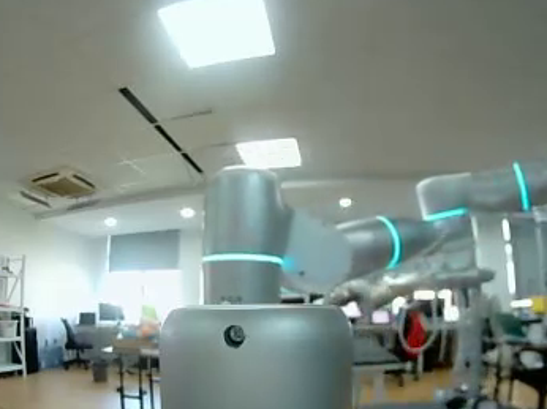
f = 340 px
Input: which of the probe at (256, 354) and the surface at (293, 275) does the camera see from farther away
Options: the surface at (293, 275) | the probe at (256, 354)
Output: the surface at (293, 275)
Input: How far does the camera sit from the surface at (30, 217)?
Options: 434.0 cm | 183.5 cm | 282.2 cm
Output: 434.0 cm
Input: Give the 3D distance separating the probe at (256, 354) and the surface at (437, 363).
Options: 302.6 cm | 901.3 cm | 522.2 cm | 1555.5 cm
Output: 522.2 cm
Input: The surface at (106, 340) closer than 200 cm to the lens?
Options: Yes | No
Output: No
